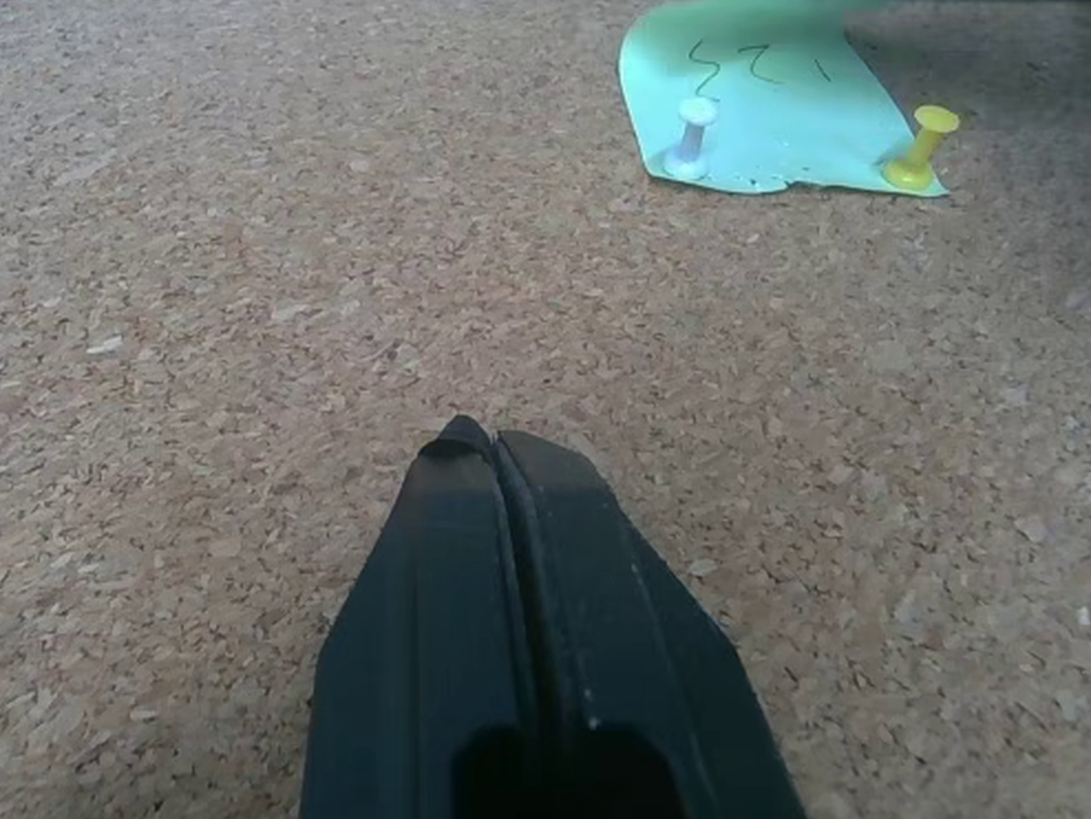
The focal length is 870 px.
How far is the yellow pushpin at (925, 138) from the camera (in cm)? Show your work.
True size ≈ 1.4 cm
Edge pixels: (901, 188), (941, 107)
Apparent size = √((941 − 901)² + (188 − 107)²) = 90 px
Distance from the camera = focal length × true size / apparent size = 870 × 1.4 / 90 = 13.5 cm
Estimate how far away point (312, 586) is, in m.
0.09
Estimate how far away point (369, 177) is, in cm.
14.1
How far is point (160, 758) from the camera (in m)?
0.08
